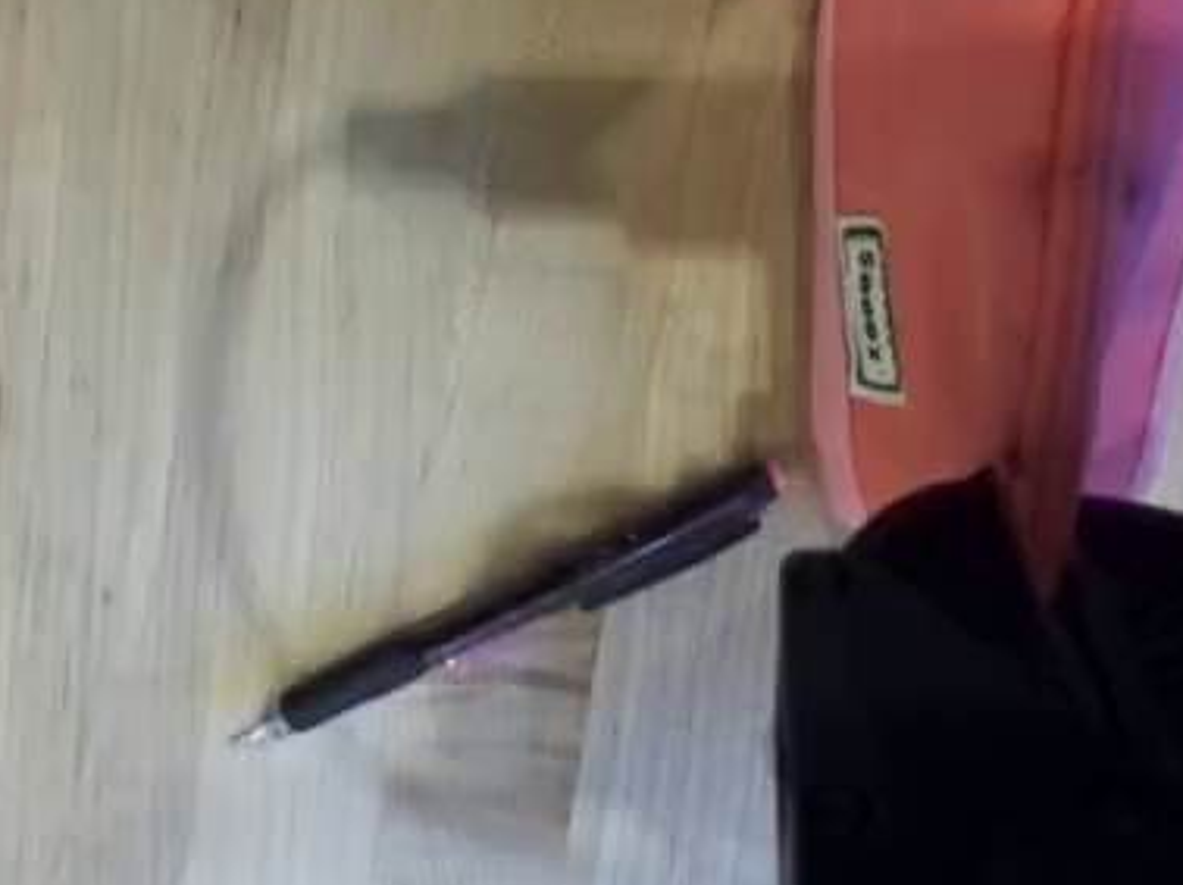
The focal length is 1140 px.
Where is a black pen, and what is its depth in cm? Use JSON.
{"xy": [624, 561], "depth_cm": 26.7}
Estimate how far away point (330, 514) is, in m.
0.271
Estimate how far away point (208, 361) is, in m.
0.265
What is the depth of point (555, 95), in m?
0.260
